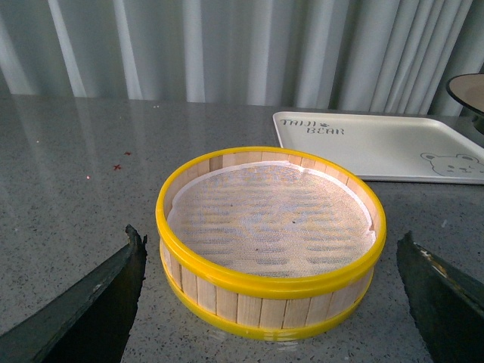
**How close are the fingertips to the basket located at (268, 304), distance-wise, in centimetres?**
13

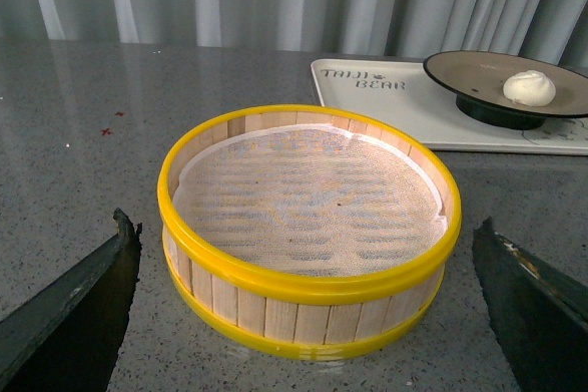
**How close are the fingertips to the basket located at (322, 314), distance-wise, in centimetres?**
13

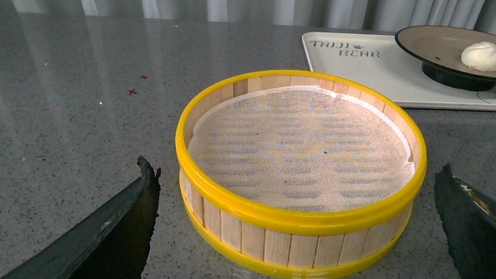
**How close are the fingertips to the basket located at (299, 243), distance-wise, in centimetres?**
13

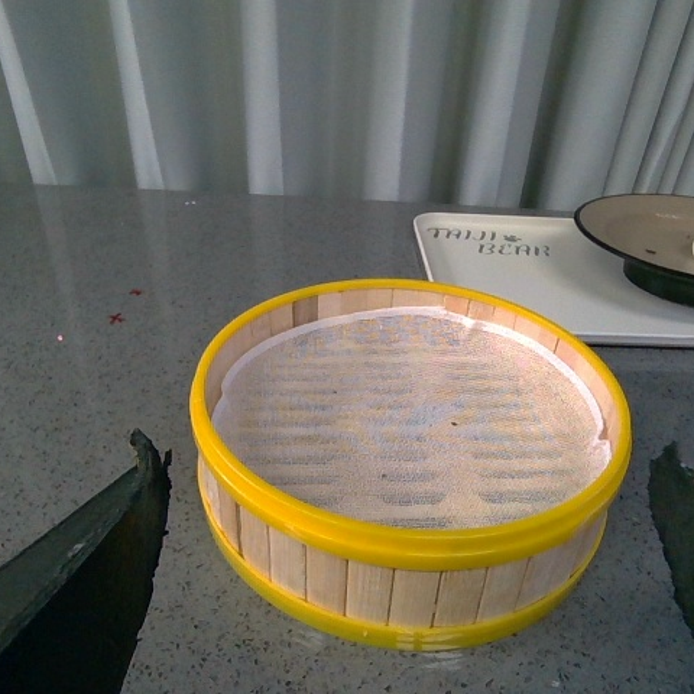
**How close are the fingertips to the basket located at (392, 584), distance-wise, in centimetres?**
13

